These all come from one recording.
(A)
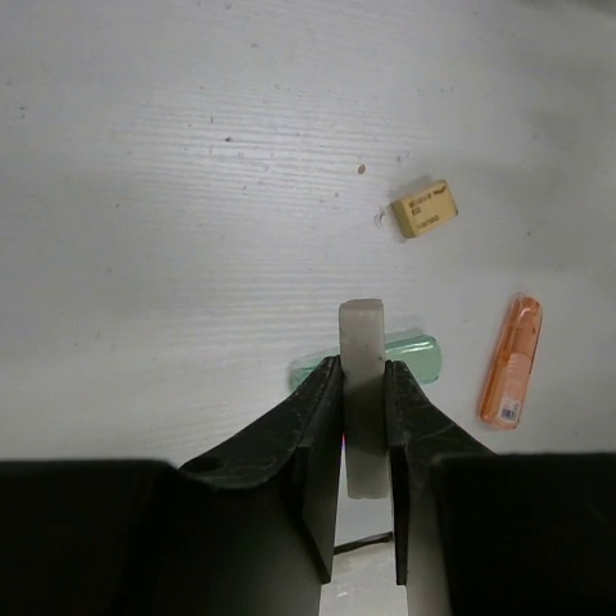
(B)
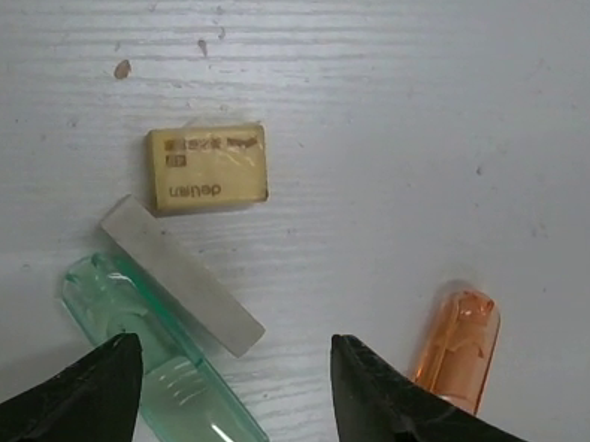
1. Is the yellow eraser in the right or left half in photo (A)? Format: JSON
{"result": "right"}
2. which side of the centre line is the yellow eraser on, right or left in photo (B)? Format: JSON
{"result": "left"}
